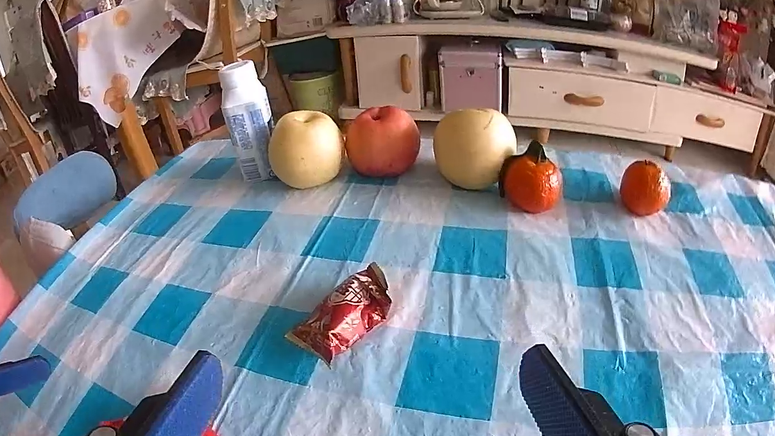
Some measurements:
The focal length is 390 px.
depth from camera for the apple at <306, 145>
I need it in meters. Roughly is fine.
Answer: around 0.37m
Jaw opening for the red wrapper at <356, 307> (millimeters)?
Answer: around 34mm
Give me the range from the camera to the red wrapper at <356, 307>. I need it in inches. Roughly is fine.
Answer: around 10in
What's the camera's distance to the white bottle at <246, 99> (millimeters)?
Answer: around 372mm
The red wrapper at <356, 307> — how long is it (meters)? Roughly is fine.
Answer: around 0.07m
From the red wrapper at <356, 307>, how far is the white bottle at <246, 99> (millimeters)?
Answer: around 258mm
